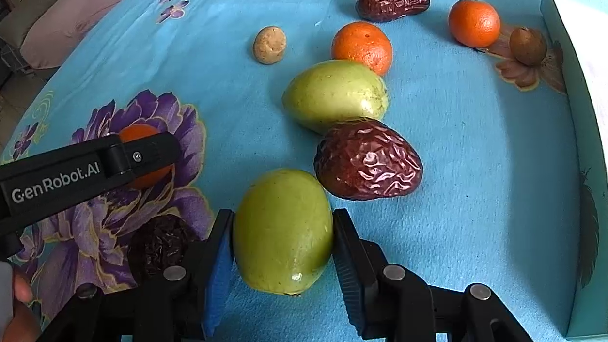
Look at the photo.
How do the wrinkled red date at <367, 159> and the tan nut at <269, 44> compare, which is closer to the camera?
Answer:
The wrinkled red date.
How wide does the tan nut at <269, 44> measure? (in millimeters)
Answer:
~23 millimeters.
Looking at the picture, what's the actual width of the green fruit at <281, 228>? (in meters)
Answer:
~0.037 meters.
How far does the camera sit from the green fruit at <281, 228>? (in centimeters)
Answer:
~9.7 centimeters.
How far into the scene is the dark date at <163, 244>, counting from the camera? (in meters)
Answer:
~0.114 meters.
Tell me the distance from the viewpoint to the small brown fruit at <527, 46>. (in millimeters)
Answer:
~126 millimeters.
